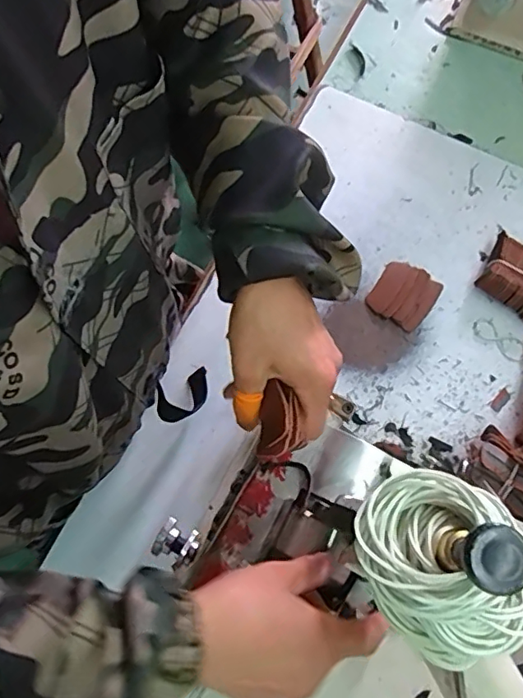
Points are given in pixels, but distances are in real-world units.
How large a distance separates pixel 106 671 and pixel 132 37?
13.25 inches

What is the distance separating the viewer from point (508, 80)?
2.394ft

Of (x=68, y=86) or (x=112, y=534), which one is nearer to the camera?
(x=68, y=86)

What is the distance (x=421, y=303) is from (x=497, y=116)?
301 mm

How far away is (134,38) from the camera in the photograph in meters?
0.309

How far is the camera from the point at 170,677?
285 mm

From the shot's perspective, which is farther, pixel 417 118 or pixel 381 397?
pixel 417 118

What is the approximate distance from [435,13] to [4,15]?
71.3 centimetres

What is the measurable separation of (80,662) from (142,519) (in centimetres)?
23.9

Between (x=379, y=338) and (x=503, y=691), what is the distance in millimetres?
382

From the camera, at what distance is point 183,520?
0.521 metres

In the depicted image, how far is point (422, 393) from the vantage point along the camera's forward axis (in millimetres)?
587

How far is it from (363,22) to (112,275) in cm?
61.2

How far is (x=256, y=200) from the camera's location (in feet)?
1.104

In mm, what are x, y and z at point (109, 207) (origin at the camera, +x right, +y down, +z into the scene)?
(-90, -84, 323)

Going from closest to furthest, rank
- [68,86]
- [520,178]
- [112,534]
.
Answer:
[68,86] → [112,534] → [520,178]

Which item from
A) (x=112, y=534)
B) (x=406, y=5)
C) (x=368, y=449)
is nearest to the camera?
(x=368, y=449)

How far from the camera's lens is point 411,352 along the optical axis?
59.9 cm

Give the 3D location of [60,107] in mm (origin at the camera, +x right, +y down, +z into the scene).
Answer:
(-98, -117, 265)

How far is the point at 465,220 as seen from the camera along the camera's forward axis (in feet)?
2.142

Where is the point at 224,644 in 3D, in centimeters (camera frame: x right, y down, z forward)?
(-2.0, 15.9, 29.4)

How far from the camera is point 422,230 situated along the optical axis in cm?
65.0
